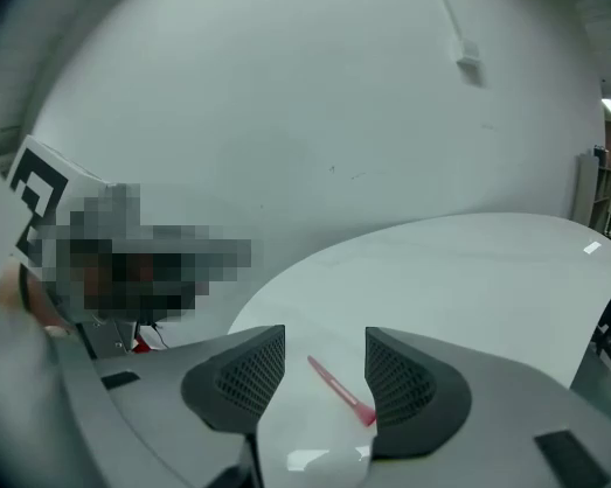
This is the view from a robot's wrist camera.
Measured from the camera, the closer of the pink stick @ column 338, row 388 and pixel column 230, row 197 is the pink stick @ column 338, row 388.
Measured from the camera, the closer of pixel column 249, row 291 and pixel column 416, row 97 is pixel column 416, row 97.
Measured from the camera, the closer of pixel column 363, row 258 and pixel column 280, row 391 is pixel column 280, row 391.
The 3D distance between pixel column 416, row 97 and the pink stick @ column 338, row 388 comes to 0.711 m.
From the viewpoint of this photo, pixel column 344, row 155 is 0.480 m away.
